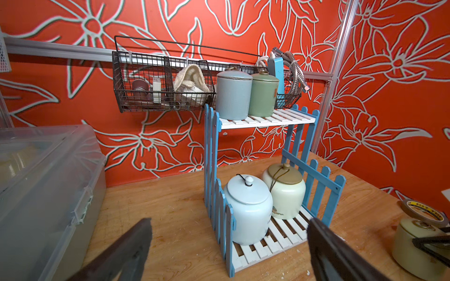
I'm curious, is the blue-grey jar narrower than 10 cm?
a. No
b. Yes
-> b. Yes
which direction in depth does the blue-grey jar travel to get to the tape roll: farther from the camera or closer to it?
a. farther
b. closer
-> a. farther
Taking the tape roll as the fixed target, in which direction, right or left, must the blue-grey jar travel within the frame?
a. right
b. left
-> a. right
